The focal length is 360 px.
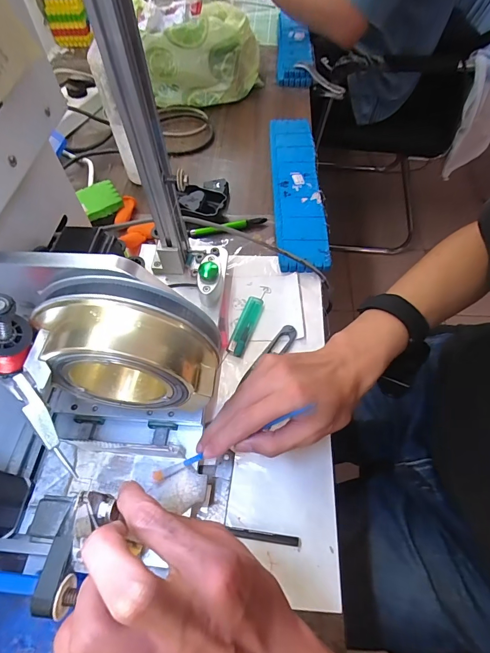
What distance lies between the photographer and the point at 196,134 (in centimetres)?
64.6

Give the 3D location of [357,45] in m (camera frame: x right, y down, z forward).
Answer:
(0.255, -0.637, 0.806)

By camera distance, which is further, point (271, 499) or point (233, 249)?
point (233, 249)

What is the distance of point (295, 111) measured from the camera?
76.2 centimetres

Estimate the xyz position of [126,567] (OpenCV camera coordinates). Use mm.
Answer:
(-45, 91, 135)

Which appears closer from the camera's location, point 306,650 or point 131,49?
point 306,650

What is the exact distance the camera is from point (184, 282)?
0.438 m

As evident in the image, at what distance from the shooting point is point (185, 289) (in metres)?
0.438

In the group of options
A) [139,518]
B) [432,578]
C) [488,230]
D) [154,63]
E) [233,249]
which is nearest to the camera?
[139,518]

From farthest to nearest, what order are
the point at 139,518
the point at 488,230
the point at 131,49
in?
the point at 488,230, the point at 131,49, the point at 139,518

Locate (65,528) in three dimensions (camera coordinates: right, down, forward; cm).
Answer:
(-10.1, 11.4, 20.1)

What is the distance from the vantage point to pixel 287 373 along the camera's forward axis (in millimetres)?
271

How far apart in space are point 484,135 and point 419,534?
1101 mm

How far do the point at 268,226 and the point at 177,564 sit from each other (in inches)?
17.57

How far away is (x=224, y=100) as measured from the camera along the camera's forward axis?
686 mm

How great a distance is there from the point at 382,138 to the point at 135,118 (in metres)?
0.985

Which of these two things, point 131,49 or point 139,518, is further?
point 131,49

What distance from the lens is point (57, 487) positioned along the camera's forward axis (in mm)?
295

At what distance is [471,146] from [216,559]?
1252mm

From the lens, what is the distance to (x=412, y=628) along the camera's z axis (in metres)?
0.379

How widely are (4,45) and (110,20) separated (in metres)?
0.077

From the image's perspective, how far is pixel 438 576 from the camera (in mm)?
388

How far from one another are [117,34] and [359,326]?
29.6 centimetres
